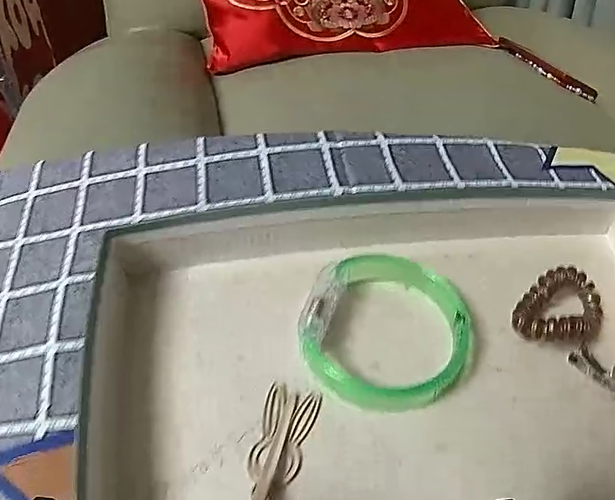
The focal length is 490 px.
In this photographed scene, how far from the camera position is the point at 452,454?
17.7 centimetres

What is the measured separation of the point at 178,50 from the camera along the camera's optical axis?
0.647 m

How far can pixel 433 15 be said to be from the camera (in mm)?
658

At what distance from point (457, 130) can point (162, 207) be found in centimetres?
34.1

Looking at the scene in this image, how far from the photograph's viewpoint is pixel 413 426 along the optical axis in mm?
185

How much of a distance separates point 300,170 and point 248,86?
0.348 metres

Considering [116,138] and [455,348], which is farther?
[116,138]

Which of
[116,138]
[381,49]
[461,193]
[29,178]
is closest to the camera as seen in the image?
[461,193]

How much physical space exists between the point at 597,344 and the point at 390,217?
124 millimetres

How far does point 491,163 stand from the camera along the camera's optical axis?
1.038 ft

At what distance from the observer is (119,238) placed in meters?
0.222

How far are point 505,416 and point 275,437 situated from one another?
3.86 inches

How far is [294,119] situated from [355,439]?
419mm

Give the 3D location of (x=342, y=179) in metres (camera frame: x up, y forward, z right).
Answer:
(0.044, 0.300, 0.022)

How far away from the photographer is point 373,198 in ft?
0.774

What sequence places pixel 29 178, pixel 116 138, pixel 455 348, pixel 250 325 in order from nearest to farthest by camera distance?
1. pixel 455 348
2. pixel 250 325
3. pixel 29 178
4. pixel 116 138

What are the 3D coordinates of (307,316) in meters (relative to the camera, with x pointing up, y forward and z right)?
(-0.028, 0.203, 0.000)

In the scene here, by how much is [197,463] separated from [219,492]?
1.5 cm

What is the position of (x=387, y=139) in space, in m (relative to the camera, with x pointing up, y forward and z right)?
(0.076, 0.325, 0.054)

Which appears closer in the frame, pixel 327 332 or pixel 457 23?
pixel 327 332

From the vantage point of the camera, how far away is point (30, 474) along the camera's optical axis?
171 millimetres

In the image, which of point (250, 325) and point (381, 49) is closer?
point (250, 325)

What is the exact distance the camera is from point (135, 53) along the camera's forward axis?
590mm
